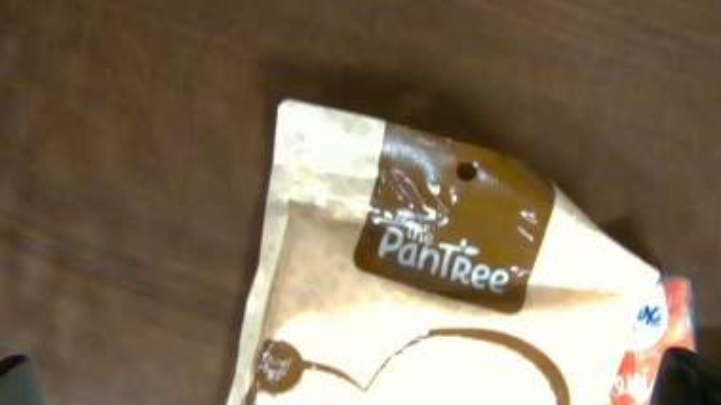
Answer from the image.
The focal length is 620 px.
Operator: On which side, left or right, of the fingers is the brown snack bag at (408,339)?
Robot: right
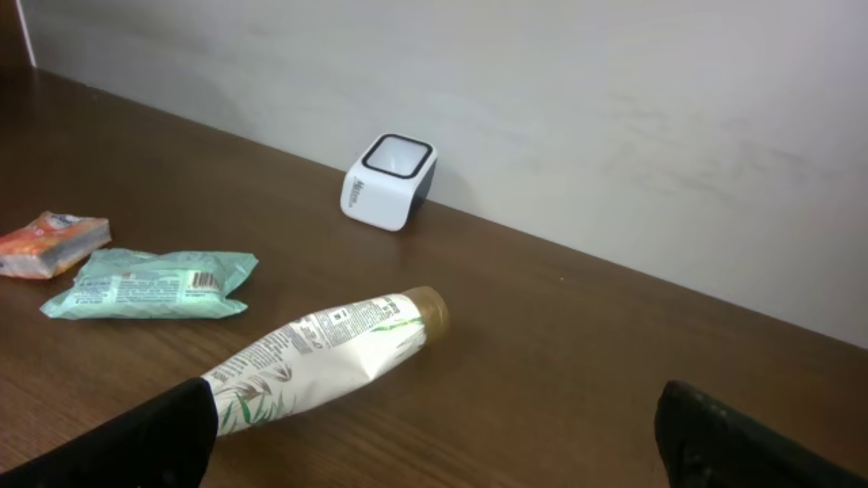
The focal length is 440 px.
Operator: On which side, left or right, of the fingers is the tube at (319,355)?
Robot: left
